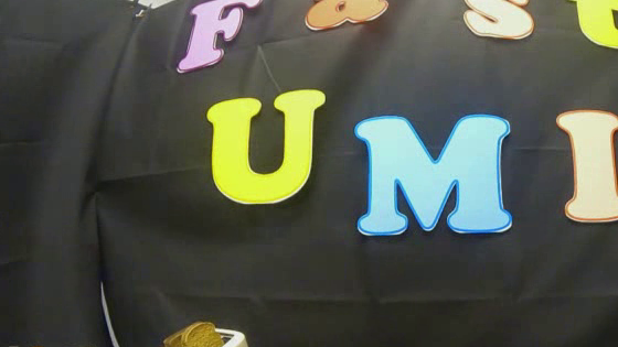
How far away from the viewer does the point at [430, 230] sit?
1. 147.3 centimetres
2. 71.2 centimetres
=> 2. 71.2 centimetres
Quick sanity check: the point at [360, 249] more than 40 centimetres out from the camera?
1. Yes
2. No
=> 1. Yes
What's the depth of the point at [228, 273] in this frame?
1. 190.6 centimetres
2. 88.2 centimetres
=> 2. 88.2 centimetres
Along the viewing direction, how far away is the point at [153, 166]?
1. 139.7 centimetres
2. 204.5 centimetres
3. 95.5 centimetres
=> 3. 95.5 centimetres
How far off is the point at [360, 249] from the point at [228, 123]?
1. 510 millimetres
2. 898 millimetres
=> 1. 510 millimetres
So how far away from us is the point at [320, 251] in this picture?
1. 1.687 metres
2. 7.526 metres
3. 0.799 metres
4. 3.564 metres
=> 3. 0.799 metres
